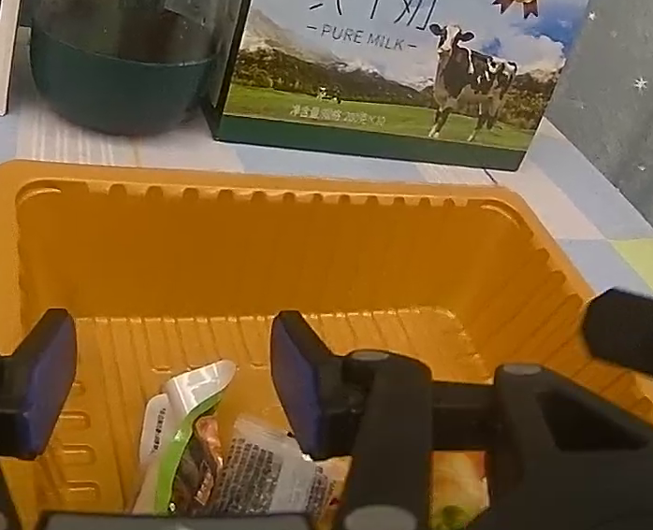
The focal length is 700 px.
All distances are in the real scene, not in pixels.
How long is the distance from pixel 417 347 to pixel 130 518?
30.3cm

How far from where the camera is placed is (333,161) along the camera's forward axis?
1.636 ft

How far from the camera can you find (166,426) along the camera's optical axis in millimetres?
242

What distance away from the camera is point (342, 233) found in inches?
12.97

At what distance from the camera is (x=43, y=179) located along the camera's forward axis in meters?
0.255

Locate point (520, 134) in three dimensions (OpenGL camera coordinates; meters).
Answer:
(0.165, 0.103, -0.561)

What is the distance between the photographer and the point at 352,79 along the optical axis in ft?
1.556

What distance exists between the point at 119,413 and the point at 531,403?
21.1 centimetres

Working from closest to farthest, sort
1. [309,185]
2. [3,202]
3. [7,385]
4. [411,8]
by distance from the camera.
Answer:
[7,385] < [3,202] < [309,185] < [411,8]

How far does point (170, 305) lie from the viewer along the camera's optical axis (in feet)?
1.020

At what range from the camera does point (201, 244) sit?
300 mm

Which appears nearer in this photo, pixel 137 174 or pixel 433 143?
pixel 137 174

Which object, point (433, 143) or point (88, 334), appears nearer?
point (88, 334)

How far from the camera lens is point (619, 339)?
171 millimetres

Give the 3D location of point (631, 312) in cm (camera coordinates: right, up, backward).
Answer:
(8.0, -1.5, -17.1)

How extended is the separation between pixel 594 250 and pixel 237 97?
0.978ft

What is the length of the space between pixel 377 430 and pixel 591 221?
0.525 m
